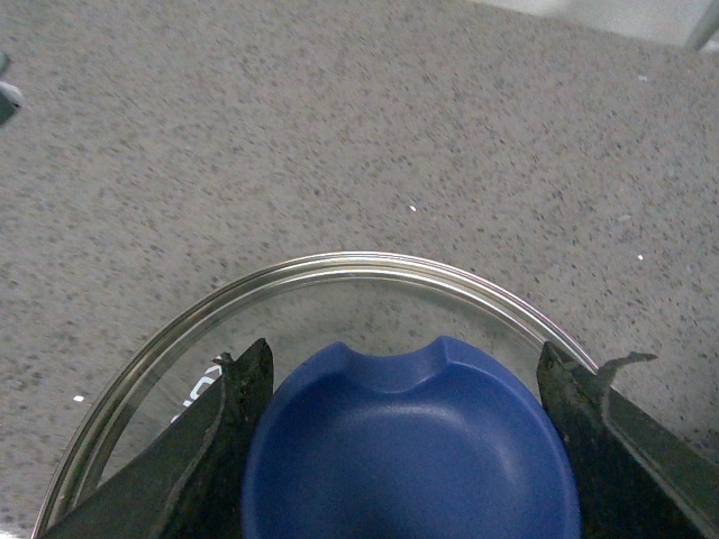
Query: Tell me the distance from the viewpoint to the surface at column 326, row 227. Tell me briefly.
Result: I'd estimate 20.4 centimetres.
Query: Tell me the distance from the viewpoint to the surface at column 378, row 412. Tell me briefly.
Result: I'd estimate 8.9 centimetres.
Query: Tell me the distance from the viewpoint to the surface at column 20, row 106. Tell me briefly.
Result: I'd estimate 23.5 centimetres.
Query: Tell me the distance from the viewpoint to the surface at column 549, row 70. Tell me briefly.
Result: I'd estimate 26.9 centimetres.
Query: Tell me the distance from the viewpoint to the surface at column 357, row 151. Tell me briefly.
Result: I'd estimate 22.8 centimetres.
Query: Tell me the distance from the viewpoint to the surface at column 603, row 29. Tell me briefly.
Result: I'd estimate 29.3 centimetres.
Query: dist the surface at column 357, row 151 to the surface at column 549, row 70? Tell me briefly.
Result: Roughly 13.8 centimetres.
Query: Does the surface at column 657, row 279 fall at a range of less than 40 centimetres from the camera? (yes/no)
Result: yes
